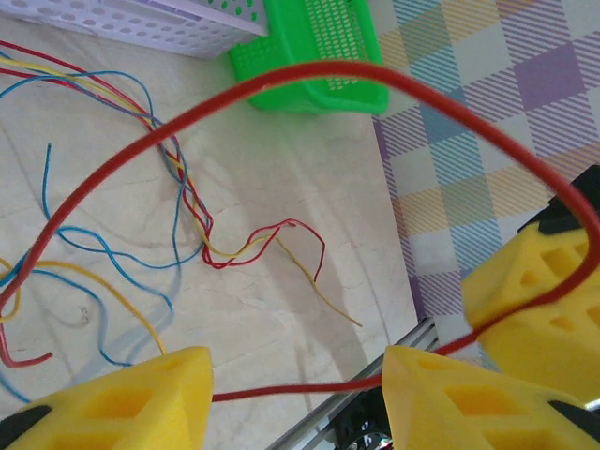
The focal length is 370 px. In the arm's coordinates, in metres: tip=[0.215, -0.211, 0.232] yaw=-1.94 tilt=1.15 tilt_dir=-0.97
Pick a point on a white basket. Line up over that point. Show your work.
White basket: at (201, 28)
Going straight down, the gripper lands at: (9, 375)
Gap right in the image ≈ 0.052 m
Gap up in the image ≈ 0.283 m
Image right, in the arm's axes = (cos(yaw), sin(yaw)) = (cos(-1.94), sin(-1.94)) = (-0.361, -0.933)
Image up, in the arm's axes = (-sin(yaw), cos(yaw)) = (0.933, -0.361)
Move = gap right × image right + gap up × image up = 0.052 × (-0.361, -0.933) + 0.283 × (0.933, -0.361) = (0.245, -0.151) m
Target = tip + move = (0.215, -0.211) + (0.245, -0.151) = (0.460, -0.362) m
Length of the move = √(0.245² + (-0.151)²) = 0.288 m
Lined up already (within 0.02 m)? 0.288 ≥ 0.02, so no
